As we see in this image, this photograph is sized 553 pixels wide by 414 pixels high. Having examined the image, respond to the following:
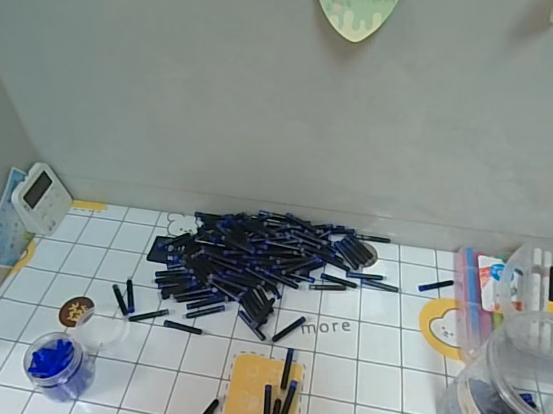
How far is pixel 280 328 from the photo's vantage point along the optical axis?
0.520 m

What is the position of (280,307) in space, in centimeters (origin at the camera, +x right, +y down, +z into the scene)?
(0.5, 12.3, 53.9)

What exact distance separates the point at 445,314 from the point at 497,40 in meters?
0.316

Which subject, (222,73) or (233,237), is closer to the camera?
(222,73)

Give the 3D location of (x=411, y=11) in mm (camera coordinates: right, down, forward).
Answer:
(118, -172, 394)

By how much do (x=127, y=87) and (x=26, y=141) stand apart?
17.7 centimetres

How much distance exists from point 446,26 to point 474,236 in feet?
1.010

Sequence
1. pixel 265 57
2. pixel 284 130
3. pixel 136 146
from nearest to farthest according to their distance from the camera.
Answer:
pixel 265 57, pixel 284 130, pixel 136 146

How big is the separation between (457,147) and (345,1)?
20.9 centimetres

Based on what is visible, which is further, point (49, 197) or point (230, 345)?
point (49, 197)

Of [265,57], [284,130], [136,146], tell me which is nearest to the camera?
[265,57]

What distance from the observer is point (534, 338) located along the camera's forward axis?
47.4 centimetres

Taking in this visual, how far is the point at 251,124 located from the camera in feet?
1.683

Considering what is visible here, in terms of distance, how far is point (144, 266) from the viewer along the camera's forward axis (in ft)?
1.883

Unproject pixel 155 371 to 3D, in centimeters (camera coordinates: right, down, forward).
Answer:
(-13.3, 18.1, 48.1)

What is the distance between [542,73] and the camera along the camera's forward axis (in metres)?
0.418

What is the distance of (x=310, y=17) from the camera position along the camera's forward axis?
411mm

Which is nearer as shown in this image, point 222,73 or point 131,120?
point 222,73

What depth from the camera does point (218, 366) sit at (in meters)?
0.488

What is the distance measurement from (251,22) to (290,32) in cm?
3.9

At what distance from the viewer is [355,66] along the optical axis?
432 mm

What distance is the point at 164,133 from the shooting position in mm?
548

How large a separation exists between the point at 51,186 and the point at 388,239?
473 millimetres
